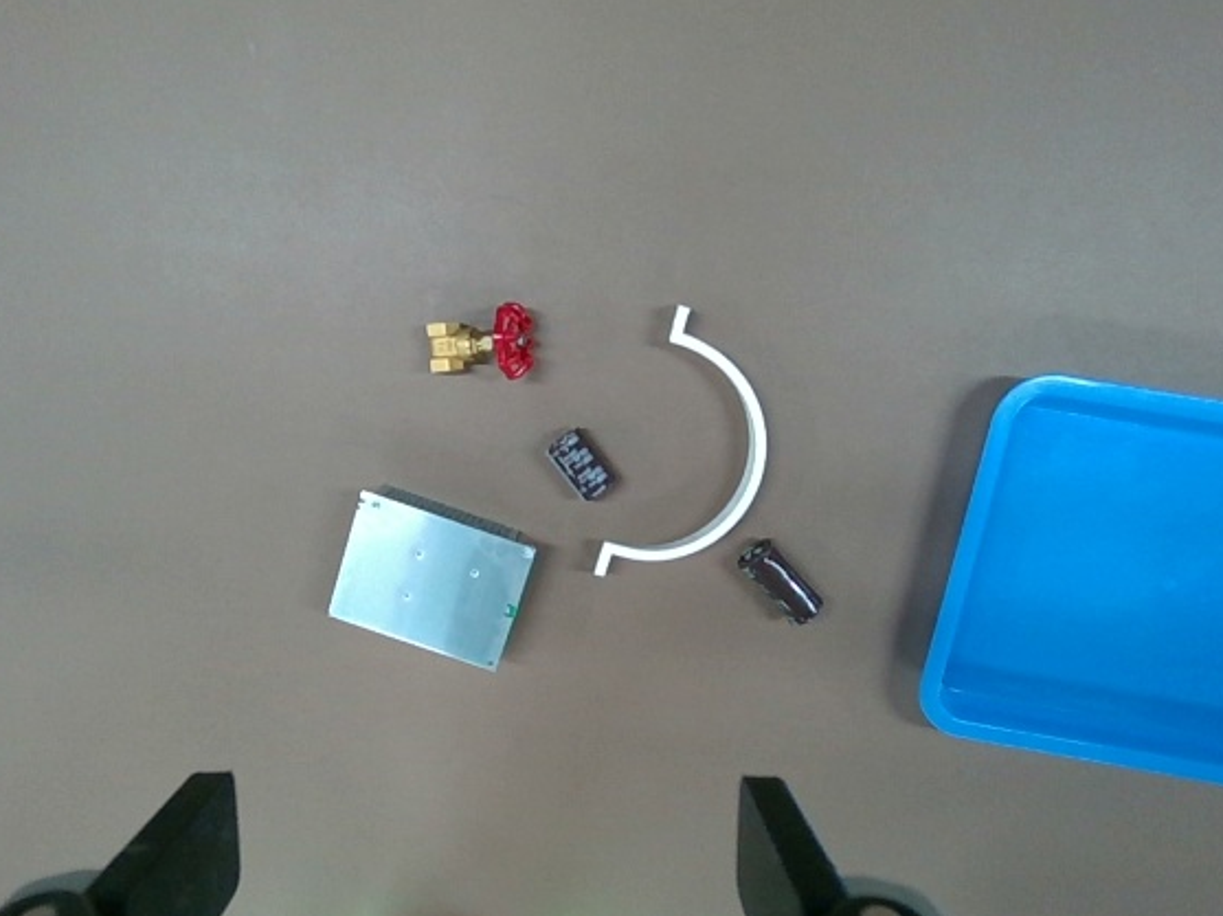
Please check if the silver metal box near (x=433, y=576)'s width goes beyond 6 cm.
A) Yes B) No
A
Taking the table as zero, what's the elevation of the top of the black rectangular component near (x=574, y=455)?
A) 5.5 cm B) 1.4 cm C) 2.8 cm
C
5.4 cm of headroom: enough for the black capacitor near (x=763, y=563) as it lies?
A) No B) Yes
B
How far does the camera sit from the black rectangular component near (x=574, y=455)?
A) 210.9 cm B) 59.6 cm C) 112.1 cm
B
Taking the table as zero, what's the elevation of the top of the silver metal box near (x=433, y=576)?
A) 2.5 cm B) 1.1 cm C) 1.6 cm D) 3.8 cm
D
